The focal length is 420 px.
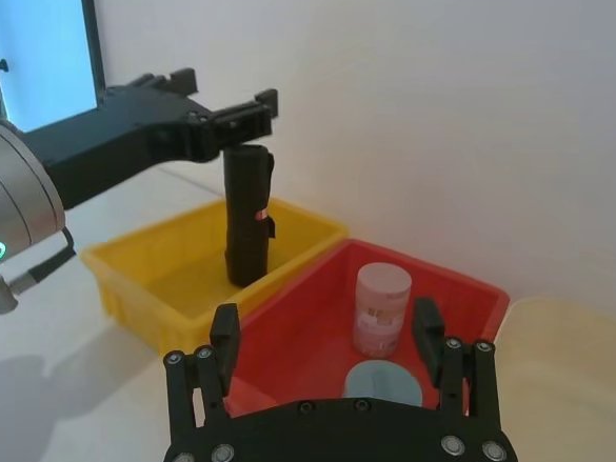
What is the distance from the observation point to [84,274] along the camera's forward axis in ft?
1.591

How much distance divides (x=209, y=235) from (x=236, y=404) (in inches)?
11.56

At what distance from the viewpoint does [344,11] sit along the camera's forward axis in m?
0.476

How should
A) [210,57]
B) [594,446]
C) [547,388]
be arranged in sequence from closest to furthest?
[594,446] < [547,388] < [210,57]

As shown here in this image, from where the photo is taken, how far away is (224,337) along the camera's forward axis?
6.18 inches

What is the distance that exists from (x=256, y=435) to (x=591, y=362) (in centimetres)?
39.1

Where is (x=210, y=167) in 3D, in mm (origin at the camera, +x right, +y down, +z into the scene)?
(-171, -110, 723)

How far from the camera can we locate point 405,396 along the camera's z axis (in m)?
0.260

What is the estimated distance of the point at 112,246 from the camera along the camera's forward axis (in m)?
0.429

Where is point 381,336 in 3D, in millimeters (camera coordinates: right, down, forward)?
(68, 97, 381)

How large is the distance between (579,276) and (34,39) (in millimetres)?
1261

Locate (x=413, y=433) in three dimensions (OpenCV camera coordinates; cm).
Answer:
(2.7, 5.1, 10.5)

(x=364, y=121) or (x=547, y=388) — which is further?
(x=364, y=121)

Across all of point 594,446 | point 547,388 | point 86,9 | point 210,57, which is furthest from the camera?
point 86,9

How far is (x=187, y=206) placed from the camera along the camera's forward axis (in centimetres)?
66.8

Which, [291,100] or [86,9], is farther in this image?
[86,9]

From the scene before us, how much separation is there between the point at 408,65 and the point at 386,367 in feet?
1.084

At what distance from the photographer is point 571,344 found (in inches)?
15.06

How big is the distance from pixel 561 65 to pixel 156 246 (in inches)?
17.71

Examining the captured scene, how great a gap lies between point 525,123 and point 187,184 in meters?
0.556

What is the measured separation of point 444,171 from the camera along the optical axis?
0.469 m

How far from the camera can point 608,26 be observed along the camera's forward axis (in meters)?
0.342

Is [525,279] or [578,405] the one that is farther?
[525,279]
